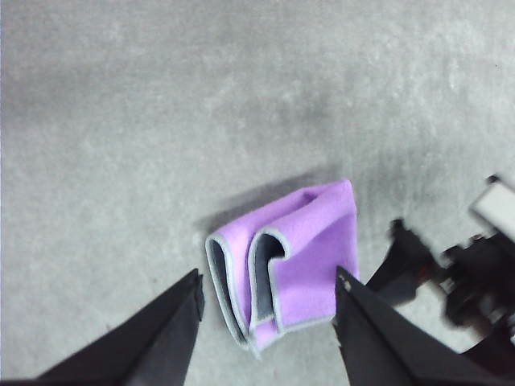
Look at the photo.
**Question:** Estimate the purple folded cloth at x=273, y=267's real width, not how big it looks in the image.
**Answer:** Roughly 13.6 centimeters.

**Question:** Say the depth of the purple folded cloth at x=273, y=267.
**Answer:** Roughly 30.2 centimeters.

